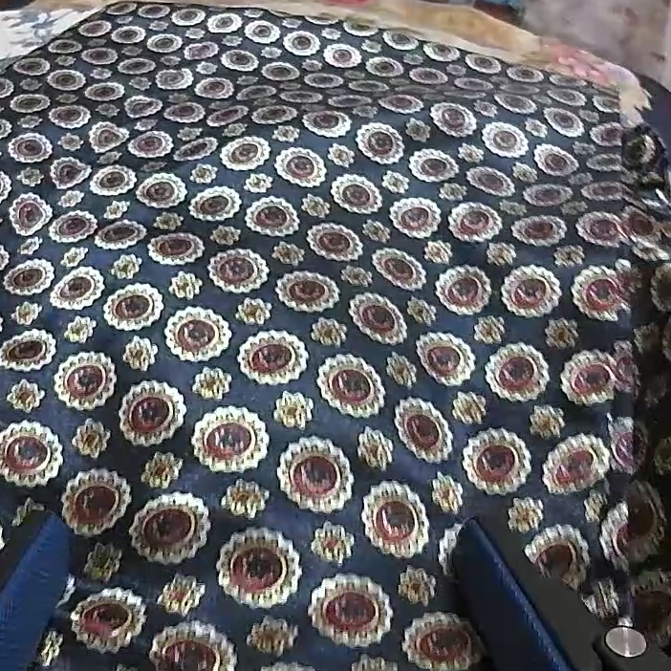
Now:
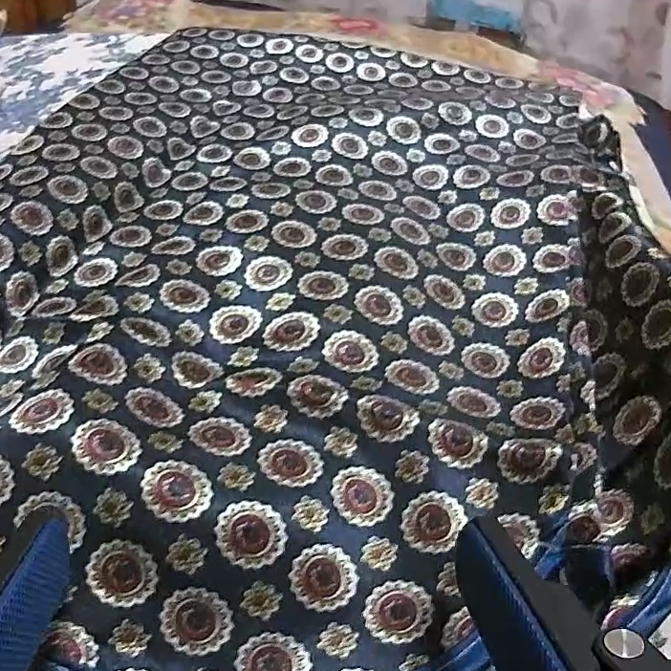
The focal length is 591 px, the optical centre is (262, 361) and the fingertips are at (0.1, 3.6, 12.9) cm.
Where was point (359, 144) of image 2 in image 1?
[315, 165]
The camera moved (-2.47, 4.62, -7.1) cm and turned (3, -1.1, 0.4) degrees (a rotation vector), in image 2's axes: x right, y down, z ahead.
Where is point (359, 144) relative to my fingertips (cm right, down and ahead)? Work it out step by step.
Same point in image 1: (315, 165)
Lens distortion: too large to triangulate
Estimated depth ~ 25.6 cm
Right of the camera ~ 4.5 cm
Down from the camera ~ -10.0 cm
Offset = (right, down, depth) - fingertips = (4.5, -10.0, 25.6) - (0.1, 3.6, 12.9) = (4.4, -13.6, 12.7) cm
Between the fingers? no
